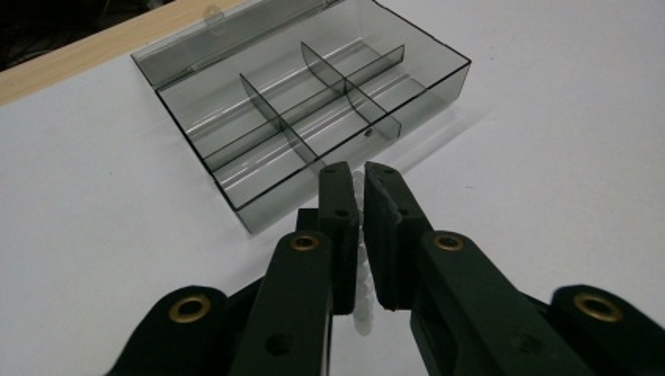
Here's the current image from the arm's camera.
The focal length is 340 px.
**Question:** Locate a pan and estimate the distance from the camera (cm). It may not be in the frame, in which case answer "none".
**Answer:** none

